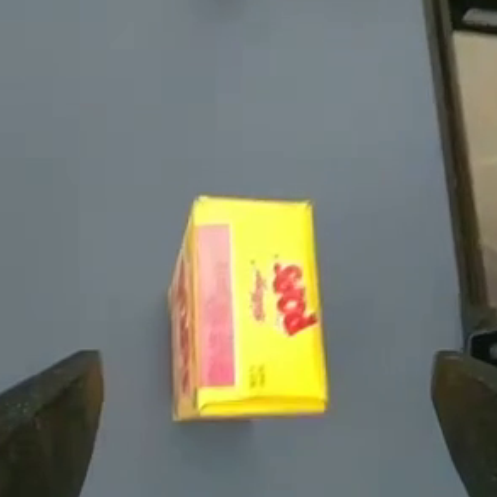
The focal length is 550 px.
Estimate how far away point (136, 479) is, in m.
0.268
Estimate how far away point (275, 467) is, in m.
0.280
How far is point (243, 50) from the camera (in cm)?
35.3
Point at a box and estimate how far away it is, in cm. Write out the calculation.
Position in the image: (246, 307)
Endpoints: (244, 199), (250, 418)
Size in pixels = sqrt((250 - 244)^2 + (418 - 199)^2) = 219 px
Actual size: about 7.0 cm
Distance = focal length * actual size / size in pixels = 550 * 7.0 / 219 = 17.6 cm
